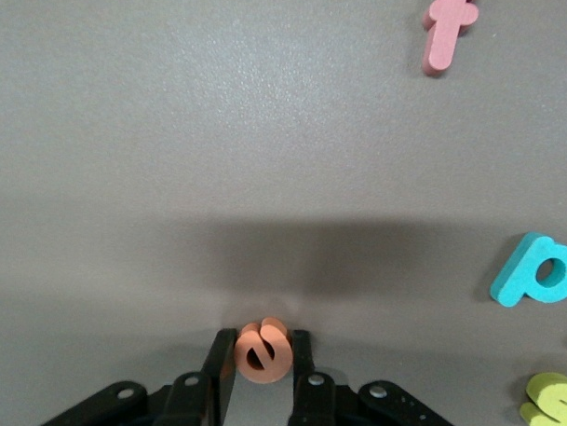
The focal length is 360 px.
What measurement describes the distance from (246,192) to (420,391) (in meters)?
0.114

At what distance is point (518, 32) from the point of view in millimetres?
133

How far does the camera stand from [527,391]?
0.151 meters

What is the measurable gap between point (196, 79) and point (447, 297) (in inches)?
5.31

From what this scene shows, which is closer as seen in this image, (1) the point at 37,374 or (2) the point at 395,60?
(2) the point at 395,60

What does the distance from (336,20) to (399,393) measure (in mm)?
132

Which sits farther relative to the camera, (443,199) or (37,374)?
(37,374)

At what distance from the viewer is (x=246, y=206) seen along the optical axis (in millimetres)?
149

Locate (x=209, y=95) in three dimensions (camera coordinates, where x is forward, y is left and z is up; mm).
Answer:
(144, 30, 47)

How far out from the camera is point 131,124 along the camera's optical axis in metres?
0.147

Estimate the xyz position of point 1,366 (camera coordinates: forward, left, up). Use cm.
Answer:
(16.6, 13.1, -7.1)

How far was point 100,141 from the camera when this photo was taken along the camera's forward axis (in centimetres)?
14.9

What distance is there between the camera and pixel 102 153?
150 mm

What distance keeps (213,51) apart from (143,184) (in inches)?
2.37

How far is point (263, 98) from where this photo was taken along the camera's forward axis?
0.142 meters

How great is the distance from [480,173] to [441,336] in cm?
6.9

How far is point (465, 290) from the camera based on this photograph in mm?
147

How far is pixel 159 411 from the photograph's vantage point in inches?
4.22

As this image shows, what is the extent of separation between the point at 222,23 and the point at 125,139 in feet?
0.198

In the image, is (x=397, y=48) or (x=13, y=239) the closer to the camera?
(x=397, y=48)

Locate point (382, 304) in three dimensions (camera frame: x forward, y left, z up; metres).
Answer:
(0.150, -0.041, -0.038)
